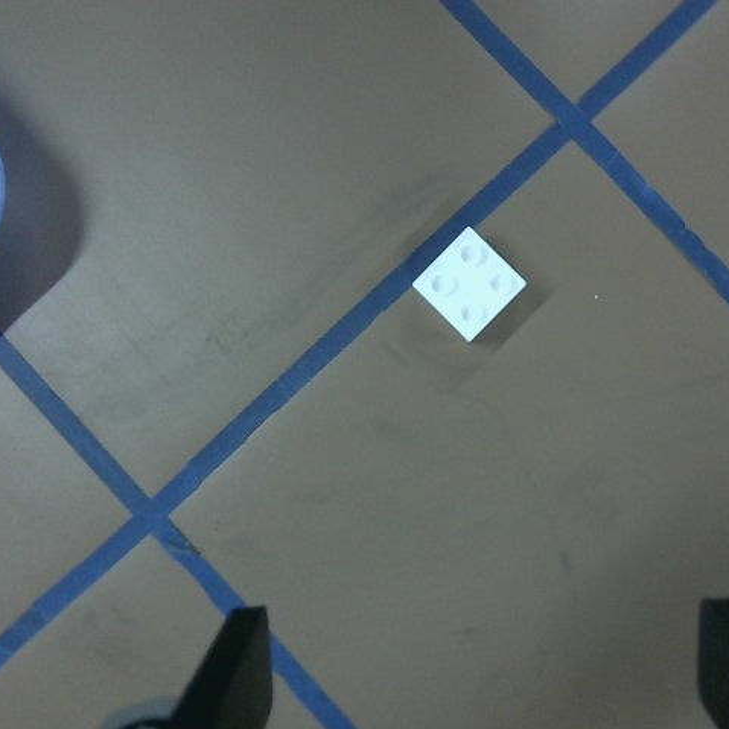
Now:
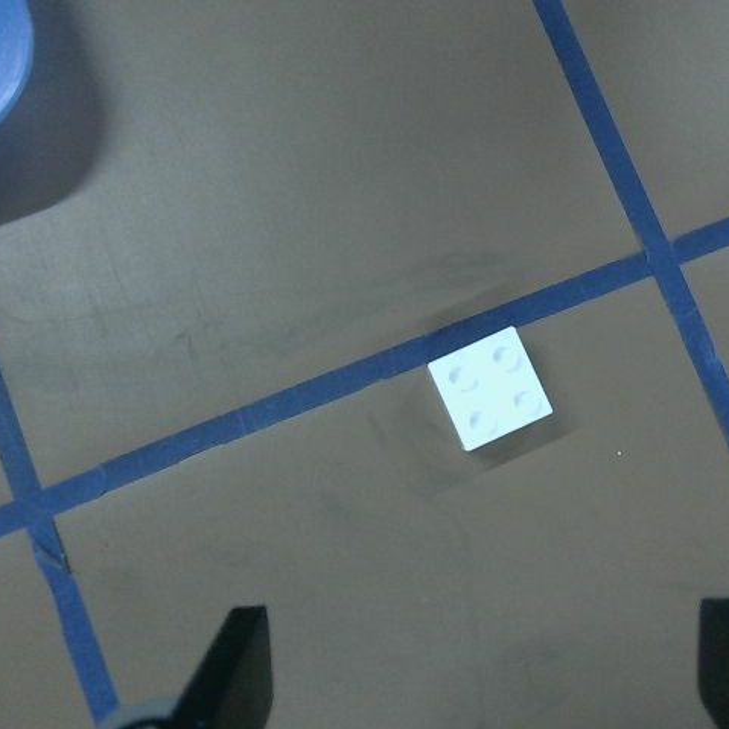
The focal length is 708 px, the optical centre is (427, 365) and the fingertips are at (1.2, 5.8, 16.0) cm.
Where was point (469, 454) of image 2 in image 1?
[473, 344]
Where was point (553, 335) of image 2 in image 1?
[506, 221]
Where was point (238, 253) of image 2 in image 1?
[227, 254]
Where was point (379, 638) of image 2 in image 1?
[457, 514]
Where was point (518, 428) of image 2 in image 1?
[503, 307]
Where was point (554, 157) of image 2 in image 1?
[453, 71]
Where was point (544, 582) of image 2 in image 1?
[571, 423]
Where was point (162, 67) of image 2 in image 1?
[103, 126]
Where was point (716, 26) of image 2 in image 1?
out of view
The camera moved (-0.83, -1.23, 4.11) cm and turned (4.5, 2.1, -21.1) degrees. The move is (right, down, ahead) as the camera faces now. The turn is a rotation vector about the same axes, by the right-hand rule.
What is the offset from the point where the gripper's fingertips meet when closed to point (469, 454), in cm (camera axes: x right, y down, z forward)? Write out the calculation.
Match in image 1: (473, 344)
Lens distortion: small
With the camera's turn undone = (473, 344) rotated by (-4.5, -2.1, 21.1) degrees = (442, 412)
Disparity in y = 412 - 454 = -42 px
Pixels from centre = 412 - 365 = 47 px
Depth = (focal length * move down - pixels from centre * move ahead) / disparity = (708 * (-1.23) - 47 * 4.11) / (-42) = (-870.84 - 193.17) / (-42) = -1064.01 / (-42) = 25.3 cm
Right of the camera = (x - centre x) * depth / focal length = (469 - 427) * 25.3 / 708 = 1.5 cm
Down from the camera = (y - centre y) * depth / focal length = (454 - 365) * 25.3 / 708 = 3.2 cm
From the fingertips = (right, down, depth) - fingertips = (1.5, 3.2, 25.3) - (1.2, 5.8, 16.0) = (0.3, -2.6, 9.3) cm
If I closed now, would that point be between the fingertips? no
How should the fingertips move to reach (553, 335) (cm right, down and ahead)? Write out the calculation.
Match in image 1: (506, 221)
Lens distortion: small
With the camera's turn undone = (506, 221) rotated by (-4.5, -2.1, 21.1) degrees = (515, 310)
Disparity in x = 515 - 553 = -38 px
Pixels from centre = 515 - 427 = 88 px
Depth = (focal length * move right - pixels from centre * move ahead) / disparity = (708 * (-0.83) - 88 * 4.11) / (-38) = (-587.64 - 361.68) / (-38) = -949.32 / (-38) = 25.0 cm
Right of the camera = (x - centre x) * depth / focal length = (553 - 427) * 25.0 / 708 = 4.4 cm
Down from the camera = (y - centre y) * depth / focal length = (335 - 365) * 25.0 / 708 = -1.1 cm
From the fingertips = (right, down, depth) - fingertips = (4.4, -1.1, 25.0) - (1.2, 5.8, 16.0) = (3.2, -6.9, 9.0) cm
If I closed now, would that point be between the fingertips? no
